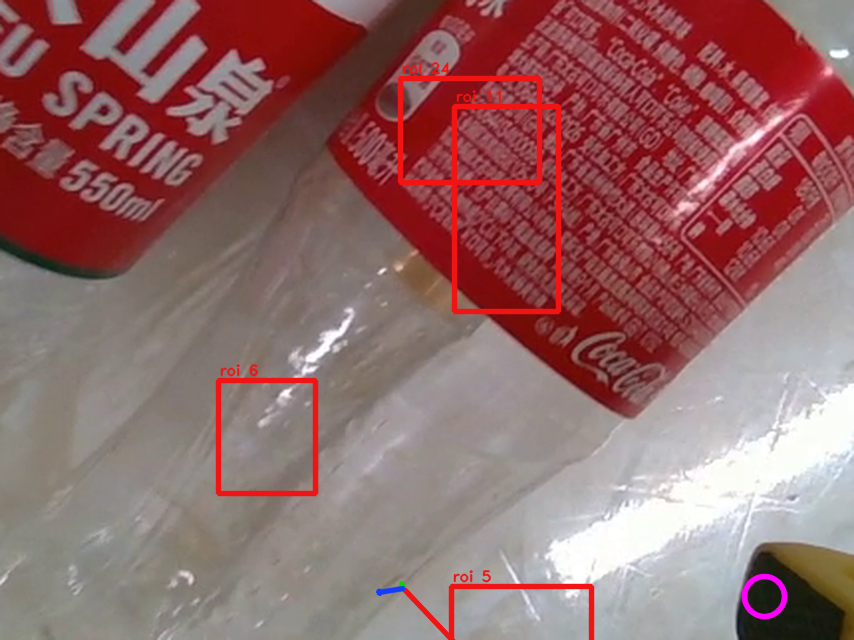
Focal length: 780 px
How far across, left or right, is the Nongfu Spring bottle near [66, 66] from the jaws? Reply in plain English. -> Roughly 3.4 centimeters to the left for the Nongfu Spring bottle near [66, 66].
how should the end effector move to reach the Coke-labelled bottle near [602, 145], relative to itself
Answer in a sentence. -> You'd move 2.8 centimeters to the right, 4.8 centimeters up and 1.7 centimeters forward.
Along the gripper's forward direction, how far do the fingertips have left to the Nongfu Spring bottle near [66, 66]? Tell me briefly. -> 2.4 centimeters.
